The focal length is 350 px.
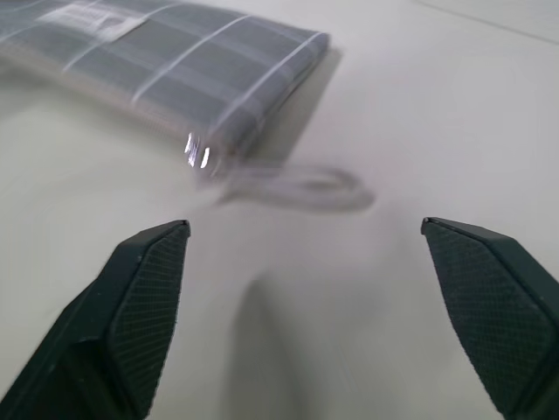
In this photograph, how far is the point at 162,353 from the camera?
0.250ft

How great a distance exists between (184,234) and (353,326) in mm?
60

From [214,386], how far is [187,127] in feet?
0.32

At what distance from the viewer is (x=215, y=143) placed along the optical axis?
5.54 inches

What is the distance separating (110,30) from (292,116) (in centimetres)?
10.3

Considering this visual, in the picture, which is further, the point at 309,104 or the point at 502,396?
the point at 309,104

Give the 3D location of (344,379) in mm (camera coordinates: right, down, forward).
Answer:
(21, 50, 102)

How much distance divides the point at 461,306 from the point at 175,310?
7.1cm

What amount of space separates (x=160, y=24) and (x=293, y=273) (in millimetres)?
153

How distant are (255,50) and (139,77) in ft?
0.20

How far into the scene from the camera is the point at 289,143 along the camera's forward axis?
0.16 m

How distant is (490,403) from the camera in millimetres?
89

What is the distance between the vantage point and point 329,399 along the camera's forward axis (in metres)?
0.10

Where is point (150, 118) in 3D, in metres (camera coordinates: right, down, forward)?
(-0.053, -0.039, 0.147)

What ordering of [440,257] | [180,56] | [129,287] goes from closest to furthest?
[129,287]
[440,257]
[180,56]

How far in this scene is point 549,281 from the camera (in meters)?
0.06

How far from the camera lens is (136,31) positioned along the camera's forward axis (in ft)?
0.58

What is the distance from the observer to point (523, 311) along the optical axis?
0.06m

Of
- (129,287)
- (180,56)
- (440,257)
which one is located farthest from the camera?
(180,56)

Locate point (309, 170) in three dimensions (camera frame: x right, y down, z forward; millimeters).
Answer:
(15, -17, 152)

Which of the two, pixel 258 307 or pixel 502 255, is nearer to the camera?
pixel 502 255

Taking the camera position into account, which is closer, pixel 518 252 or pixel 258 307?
pixel 518 252

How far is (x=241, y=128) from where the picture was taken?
0.15m
